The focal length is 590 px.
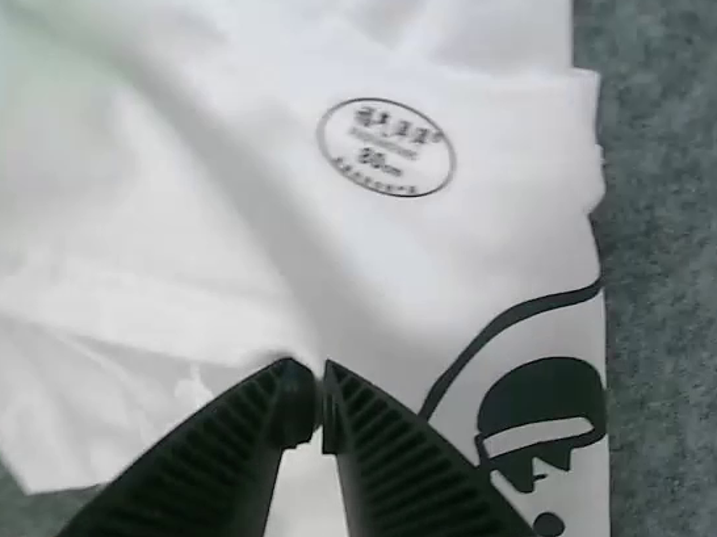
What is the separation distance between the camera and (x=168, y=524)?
83mm

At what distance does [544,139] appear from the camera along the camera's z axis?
0.515 ft

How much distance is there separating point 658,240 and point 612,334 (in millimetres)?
32

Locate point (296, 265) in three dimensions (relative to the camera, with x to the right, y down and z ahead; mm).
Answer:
(-16, -1, 153)

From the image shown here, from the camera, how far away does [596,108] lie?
16.4 centimetres

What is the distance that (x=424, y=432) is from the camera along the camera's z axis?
10.4 cm

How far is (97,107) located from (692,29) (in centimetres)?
15.7

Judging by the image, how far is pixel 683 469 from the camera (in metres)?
0.204

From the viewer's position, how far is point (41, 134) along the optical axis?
0.144m

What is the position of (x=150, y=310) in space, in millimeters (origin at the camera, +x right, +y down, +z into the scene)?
(-53, 11, 152)

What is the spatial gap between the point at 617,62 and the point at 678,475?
140 mm

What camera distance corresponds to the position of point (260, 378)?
0.386ft

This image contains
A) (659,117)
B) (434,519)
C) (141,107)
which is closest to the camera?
(434,519)

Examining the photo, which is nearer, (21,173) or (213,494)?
(213,494)

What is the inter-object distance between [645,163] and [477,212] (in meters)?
0.055

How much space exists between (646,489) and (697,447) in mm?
22

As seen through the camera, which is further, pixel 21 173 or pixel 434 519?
pixel 21 173

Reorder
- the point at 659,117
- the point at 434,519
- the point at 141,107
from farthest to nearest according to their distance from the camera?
1. the point at 659,117
2. the point at 141,107
3. the point at 434,519

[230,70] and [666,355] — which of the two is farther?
[666,355]

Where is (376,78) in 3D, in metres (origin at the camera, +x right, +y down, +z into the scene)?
(0.004, -0.048, 0.150)

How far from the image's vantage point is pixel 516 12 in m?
0.149

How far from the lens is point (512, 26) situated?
5.89 inches

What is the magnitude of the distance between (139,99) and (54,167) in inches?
1.07
